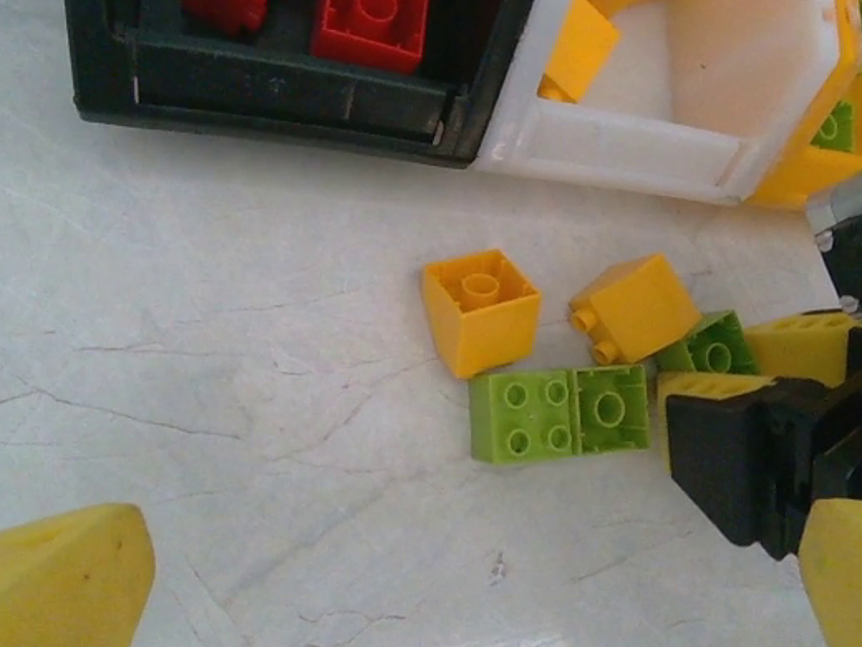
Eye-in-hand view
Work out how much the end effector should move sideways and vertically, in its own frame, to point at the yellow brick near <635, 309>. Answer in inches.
Right 2.5 inches and down 1.7 inches
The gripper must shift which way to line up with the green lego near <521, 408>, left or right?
Right
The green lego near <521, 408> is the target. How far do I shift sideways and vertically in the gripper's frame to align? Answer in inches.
Right 0.7 inches and down 2.6 inches
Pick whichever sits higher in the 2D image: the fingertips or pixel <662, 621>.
The fingertips
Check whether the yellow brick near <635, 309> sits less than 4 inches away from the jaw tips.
No
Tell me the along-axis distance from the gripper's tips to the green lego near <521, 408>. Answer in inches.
Around 4.7 inches
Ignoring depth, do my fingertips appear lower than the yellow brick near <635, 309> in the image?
Yes
